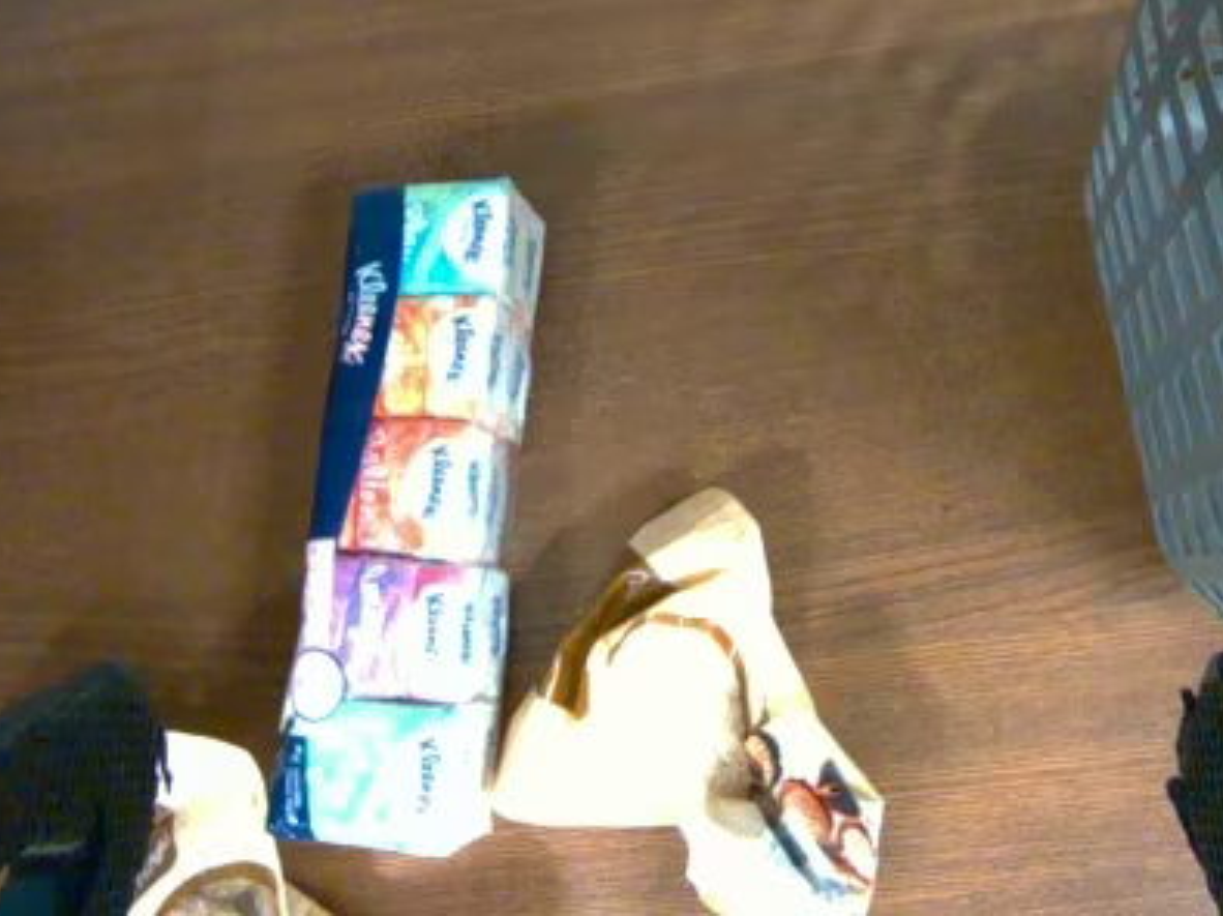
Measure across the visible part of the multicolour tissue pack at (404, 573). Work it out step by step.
Physical size ≈ 26.2 cm
Edge pixels: (375, 845), (447, 185)
Apparent size = sqrt((447 - 375)^2 + (845 - 185)^2) = 664 px
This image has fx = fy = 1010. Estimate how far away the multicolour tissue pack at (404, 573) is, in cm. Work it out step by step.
Depth = focal length * physical size / apparent size = 1010 * 26.2 / 664 = 39.9 cm
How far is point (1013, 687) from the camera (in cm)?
41.1
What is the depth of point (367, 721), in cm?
37.6
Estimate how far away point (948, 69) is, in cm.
49.1
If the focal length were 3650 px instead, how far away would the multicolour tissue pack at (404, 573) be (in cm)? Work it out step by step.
Depth = focal length * physical size / apparent size = 3650 * 26.2 / 664 = 144.0 cm
